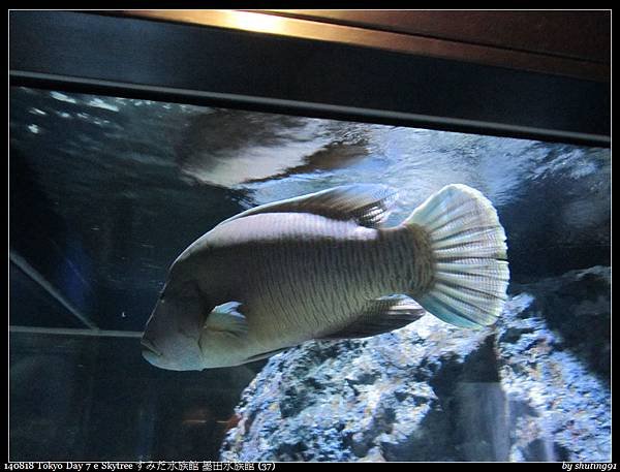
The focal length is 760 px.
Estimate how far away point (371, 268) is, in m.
1.408
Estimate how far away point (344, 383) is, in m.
1.571
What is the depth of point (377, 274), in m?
1.404
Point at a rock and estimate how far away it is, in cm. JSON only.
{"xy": [444, 388], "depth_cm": 160.1}
